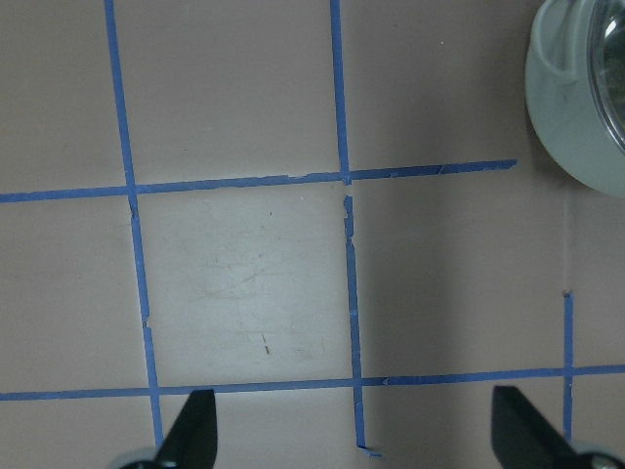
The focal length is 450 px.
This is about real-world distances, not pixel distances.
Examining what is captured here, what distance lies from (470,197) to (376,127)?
12.8cm

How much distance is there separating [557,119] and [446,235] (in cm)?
15.8

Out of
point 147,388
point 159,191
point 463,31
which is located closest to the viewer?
point 463,31

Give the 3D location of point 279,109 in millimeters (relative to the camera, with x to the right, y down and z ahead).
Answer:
(-40, -134, 488)

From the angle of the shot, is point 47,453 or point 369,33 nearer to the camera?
point 369,33

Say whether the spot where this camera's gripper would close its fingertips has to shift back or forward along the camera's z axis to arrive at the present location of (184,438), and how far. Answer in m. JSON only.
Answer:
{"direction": "back", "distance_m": 0.044}

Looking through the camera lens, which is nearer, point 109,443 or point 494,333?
point 494,333

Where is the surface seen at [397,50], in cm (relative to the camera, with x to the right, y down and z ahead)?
(8.5, -19.2, 47.4)

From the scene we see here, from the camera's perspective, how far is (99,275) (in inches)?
20.53

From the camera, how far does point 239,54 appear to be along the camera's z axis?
0.481 meters

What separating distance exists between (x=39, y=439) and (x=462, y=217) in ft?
1.881

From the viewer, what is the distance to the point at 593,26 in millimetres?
337

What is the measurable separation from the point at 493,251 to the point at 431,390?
6.93 inches

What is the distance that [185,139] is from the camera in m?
0.496

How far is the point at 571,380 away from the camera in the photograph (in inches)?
20.35

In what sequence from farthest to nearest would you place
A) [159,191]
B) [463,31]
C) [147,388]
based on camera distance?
1. [147,388]
2. [159,191]
3. [463,31]

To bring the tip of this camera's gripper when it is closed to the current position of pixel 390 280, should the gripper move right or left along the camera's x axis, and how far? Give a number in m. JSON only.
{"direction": "right", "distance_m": 0.071}

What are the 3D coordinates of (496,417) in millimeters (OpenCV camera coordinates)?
(57, 58, 142)

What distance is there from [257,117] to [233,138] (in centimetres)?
3.4

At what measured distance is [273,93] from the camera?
0.486 m

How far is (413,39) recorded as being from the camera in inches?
18.58

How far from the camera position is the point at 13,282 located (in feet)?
1.726

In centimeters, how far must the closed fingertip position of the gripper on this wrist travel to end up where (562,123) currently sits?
35.5

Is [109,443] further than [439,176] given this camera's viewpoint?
Yes

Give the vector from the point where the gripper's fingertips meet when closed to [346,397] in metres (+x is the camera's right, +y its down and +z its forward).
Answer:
(0.023, 0.134, 0.371)

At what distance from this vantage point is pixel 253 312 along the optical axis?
0.521 m

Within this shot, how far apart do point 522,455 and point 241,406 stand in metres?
0.463
